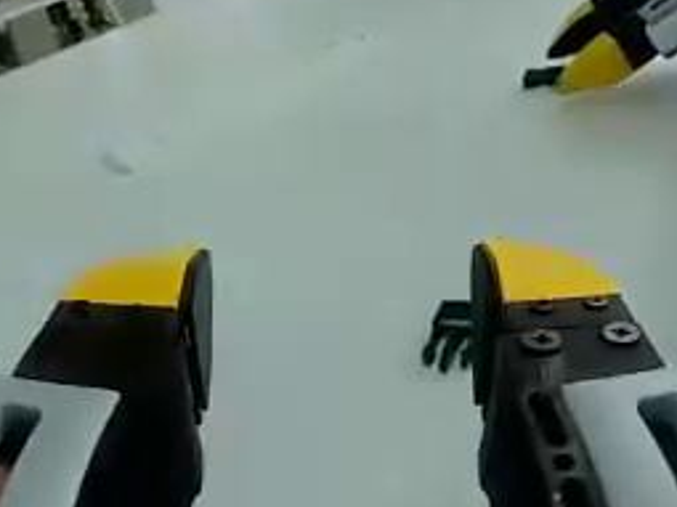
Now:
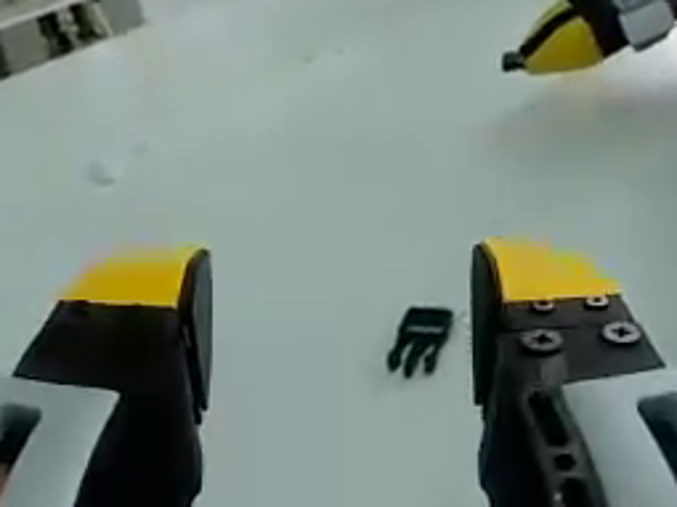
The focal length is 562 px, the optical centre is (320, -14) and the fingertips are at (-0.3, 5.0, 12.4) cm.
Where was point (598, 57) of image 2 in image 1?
[627, 70]
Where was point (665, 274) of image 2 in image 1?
out of view
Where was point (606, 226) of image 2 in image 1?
[628, 228]
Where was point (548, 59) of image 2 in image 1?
[578, 76]
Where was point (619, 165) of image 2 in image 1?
[641, 163]
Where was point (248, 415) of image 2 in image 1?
[253, 412]
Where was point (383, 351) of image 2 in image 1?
[417, 345]
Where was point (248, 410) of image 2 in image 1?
[253, 407]
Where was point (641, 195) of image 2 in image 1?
[663, 193]
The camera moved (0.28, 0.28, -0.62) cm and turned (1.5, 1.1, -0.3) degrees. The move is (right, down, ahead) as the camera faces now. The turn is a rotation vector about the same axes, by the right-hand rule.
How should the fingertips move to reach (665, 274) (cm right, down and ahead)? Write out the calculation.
Match in image 1: out of view, so can't triangulate
Depth ≈ 16.2 cm
Right of the camera ≈ 13.0 cm
Down from the camera ≈ 10.9 cm
From the fingertips = (right, down, depth) - fingertips = (13.0, 10.9, 16.2) - (-0.3, 5.0, 12.4) = (13.3, 5.9, 3.8) cm
Would closing now pinch that exact spot? no
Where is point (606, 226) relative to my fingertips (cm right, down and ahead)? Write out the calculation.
Match in image 1: (628, 228)
Lens distortion: too large to triangulate
Depth ≈ 20.2 cm
Right of the camera ≈ 12.3 cm
Down from the camera ≈ 10.3 cm
From the fingertips = (right, down, depth) - fingertips = (12.3, 10.3, 20.2) - (-0.3, 5.0, 12.4) = (12.6, 5.3, 7.8) cm
Would closing now pinch that exact spot? no
